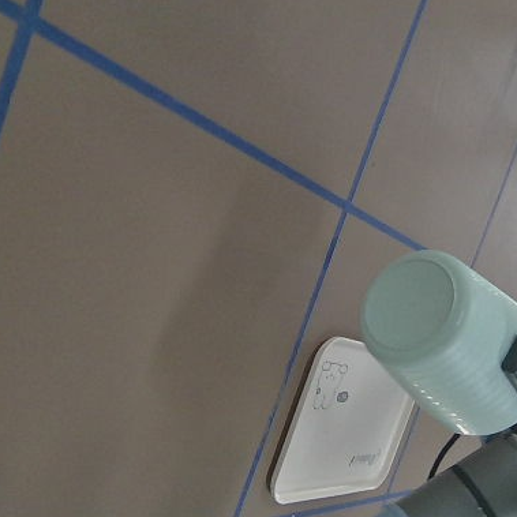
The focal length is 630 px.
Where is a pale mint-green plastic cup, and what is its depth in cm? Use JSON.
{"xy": [439, 325], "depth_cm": 36.4}
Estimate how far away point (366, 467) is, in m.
0.980
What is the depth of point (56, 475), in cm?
52.7
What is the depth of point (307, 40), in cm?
58.4
